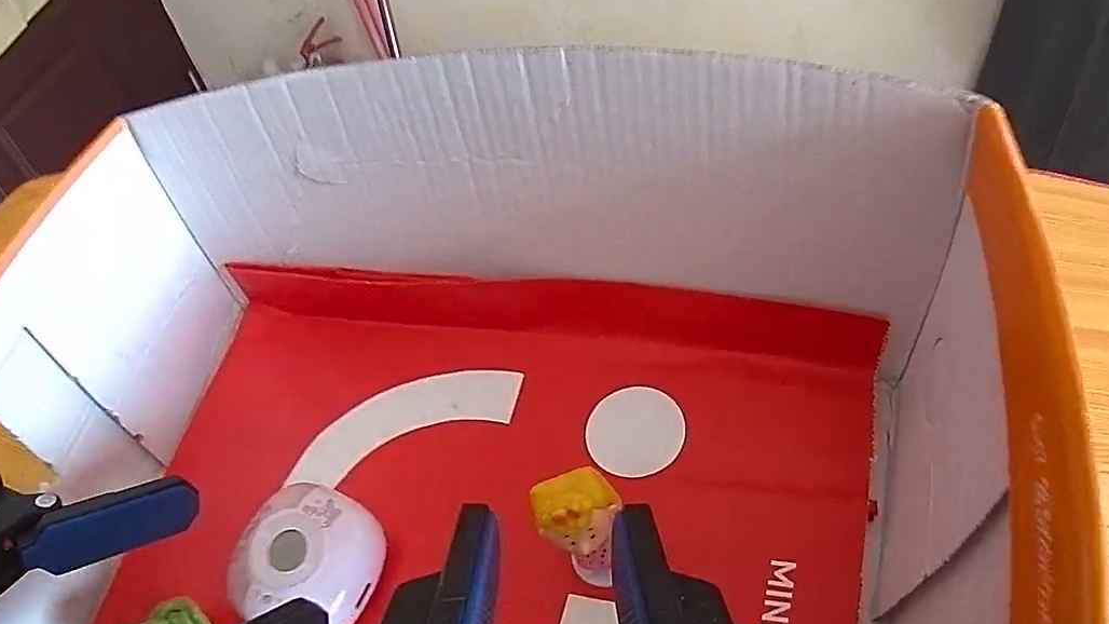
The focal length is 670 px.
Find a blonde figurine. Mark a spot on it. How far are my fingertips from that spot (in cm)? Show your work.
Where the fingertips would meet: at (553, 542), depth ≈ 12.9 cm
Blonde figurine: at (575, 507), depth ≈ 15.6 cm
Forward = object depth - fingertip depth = 15.6 - 12.9 = 2.7 cm
Right of the fingertips ≈ 0.6 cm
Down from the fingertips ≈ -0.1 cm
Total distance = √(forward² + right² + down²) = √(2.7² + 0.6² + (-0.1)²) = 2.8 cm
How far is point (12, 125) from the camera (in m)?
0.979
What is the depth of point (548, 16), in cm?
115.5
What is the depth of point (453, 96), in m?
0.175
